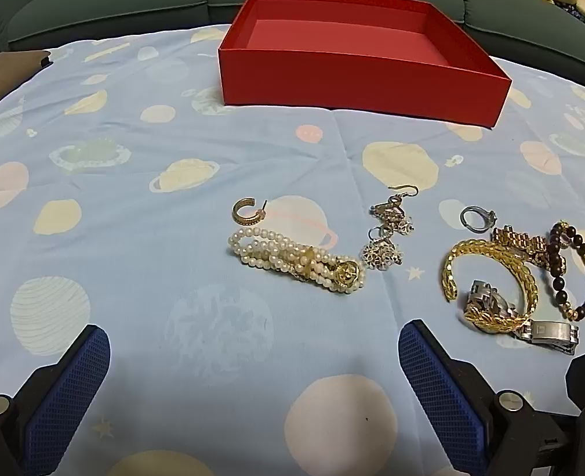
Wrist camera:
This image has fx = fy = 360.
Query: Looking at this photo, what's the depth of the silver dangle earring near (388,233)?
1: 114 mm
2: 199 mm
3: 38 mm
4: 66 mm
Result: 2
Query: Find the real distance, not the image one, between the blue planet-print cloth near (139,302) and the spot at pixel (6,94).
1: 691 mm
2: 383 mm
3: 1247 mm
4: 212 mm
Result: 2
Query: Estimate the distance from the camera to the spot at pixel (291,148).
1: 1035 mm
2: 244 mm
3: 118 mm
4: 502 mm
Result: 2
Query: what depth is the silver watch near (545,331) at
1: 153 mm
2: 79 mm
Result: 1
